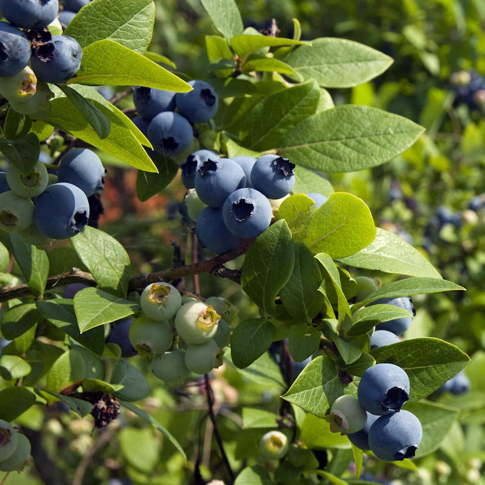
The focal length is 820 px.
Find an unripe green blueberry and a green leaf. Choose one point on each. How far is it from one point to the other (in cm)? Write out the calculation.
Unripe green blueberry: pixel (196, 322), depth ≈ 21.9 cm
Green leaf: pixel (349, 139), depth ≈ 26.6 cm
Gap in the image plane ≈ 7.2 cm
Depth gap = 26.6 − 21.9 = 4.7 cm
Distance = √(gap in the image plane² + depth gap²) = √(7.2² + 4.7²) = 8.6 cm
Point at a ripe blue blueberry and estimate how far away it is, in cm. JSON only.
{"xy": [61, 211], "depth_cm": 21.5}
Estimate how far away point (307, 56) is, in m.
0.30
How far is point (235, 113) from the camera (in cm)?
29.1
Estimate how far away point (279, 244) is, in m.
0.22
